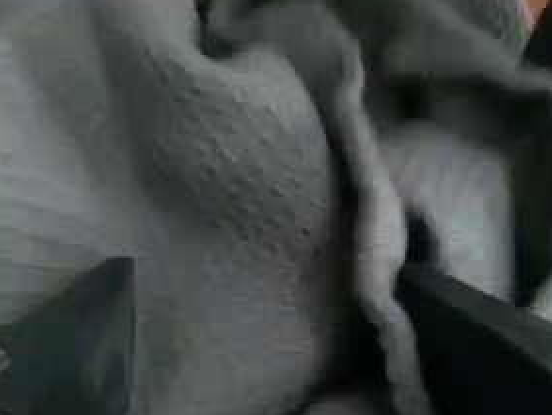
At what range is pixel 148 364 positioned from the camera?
10.0cm

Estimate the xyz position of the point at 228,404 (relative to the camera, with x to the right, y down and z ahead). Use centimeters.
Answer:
(-0.7, 2.9, 9.6)

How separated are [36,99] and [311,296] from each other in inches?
2.28

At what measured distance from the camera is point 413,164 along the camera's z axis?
107 millimetres

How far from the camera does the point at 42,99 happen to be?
108 mm

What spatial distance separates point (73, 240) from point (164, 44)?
3.6 centimetres

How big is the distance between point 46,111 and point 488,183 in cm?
7.7

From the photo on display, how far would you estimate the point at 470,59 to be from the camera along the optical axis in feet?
0.37

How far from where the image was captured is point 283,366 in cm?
9.8

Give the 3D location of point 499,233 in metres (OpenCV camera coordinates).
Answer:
(0.036, 0.004, 0.108)

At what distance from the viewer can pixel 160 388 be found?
99 mm

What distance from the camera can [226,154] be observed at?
0.321 feet

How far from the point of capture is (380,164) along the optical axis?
10.0 centimetres

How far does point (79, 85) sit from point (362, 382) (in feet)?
0.22
